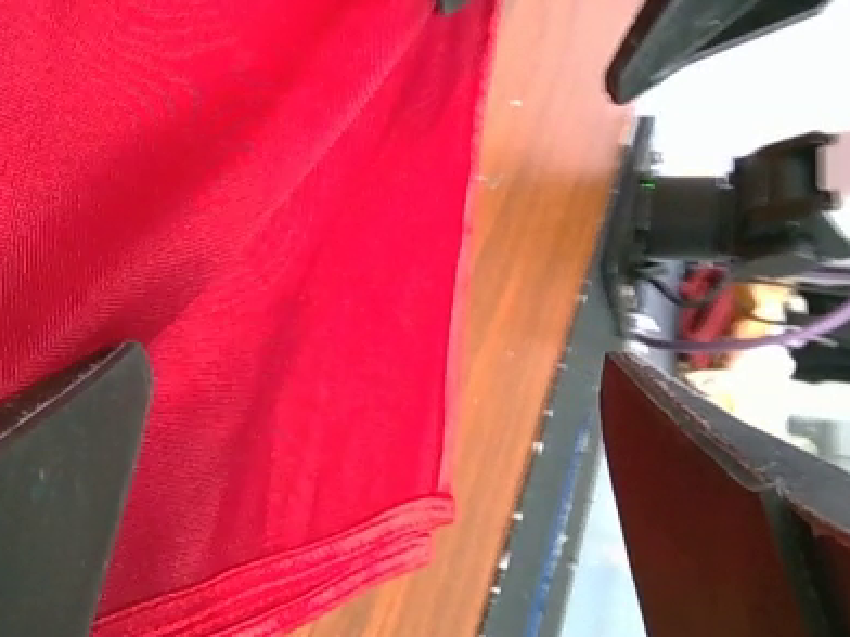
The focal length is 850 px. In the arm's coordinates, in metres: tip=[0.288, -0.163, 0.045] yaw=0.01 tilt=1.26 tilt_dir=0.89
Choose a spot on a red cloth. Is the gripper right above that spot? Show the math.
Red cloth: pixel (113, 79)
Going straight down, the gripper lands at: (176, 348)
Offset right in the picture: about -0.017 m
Offset up in the picture: about 0.050 m
Picture right, in the arm's axes = (cos(yaw), sin(yaw)) = (cos(0.01), sin(0.01)) = (1.000, 0.010)
Picture up, in the arm's axes = (-sin(yaw), cos(yaw)) = (-0.010, 1.000)
Move = offset right * picture right + offset up * picture up = -0.017 * (1.000, 0.010) + 0.050 * (-0.010, 1.000) = (-0.018, 0.050) m
Target = tip + move = (0.288, -0.163) + (-0.018, 0.050) = (0.270, -0.113) m
Distance to move = sqrt((-0.018)^2 + 0.050^2) = 0.053 m
Lined up (within 0.02 m)? 0.053 >= 0.02, so no
